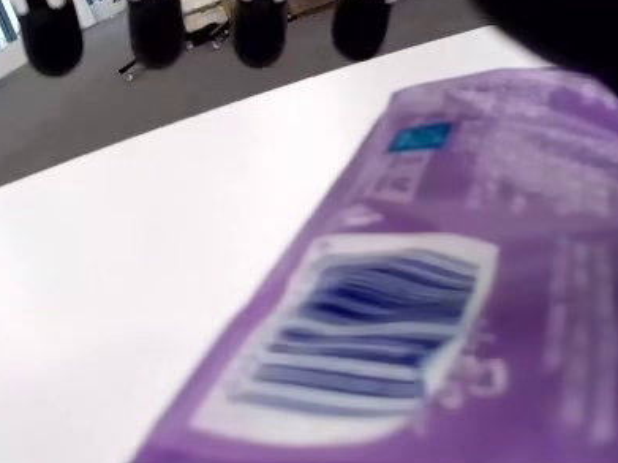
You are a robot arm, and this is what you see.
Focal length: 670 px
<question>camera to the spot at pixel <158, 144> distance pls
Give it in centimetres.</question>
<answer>about 43.8 centimetres</answer>
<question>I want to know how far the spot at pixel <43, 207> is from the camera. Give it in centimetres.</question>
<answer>about 40.4 centimetres</answer>
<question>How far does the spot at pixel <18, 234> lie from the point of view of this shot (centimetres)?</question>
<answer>about 37.5 centimetres</answer>
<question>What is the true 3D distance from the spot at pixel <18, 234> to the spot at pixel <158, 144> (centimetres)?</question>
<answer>about 11.6 centimetres</answer>
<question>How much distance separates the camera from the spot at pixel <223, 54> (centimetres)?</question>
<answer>about 368.3 centimetres</answer>
